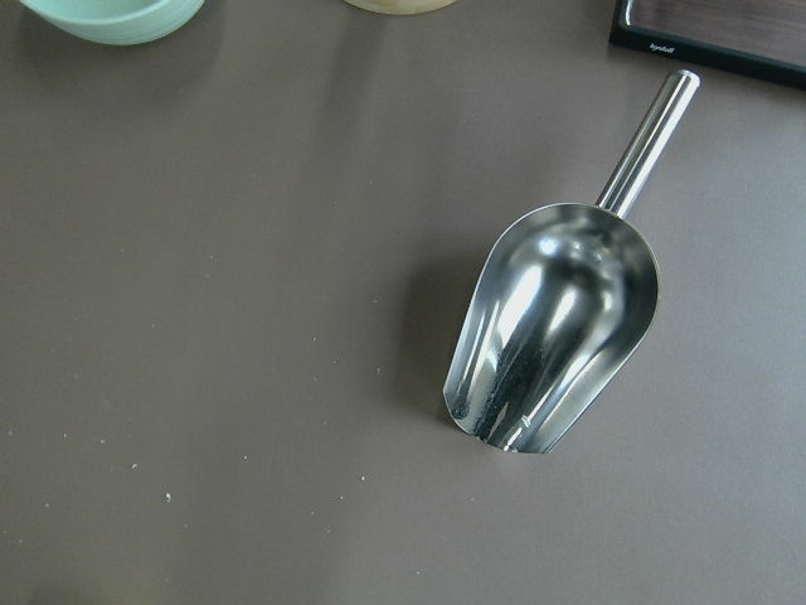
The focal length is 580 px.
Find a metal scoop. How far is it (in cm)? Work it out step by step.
Location: (561, 311)
Edges: (511, 226), (658, 285)
Apparent span = sqrt((658 - 511)^2 + (285 - 226)^2) = 158 px
Real span ≈ 8.6 cm
Depth = focal length * real span / apparent span = 580 * 8.6 / 158 = 31.6 cm
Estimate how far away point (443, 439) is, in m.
0.344
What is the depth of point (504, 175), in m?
0.374
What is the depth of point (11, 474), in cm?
33.8
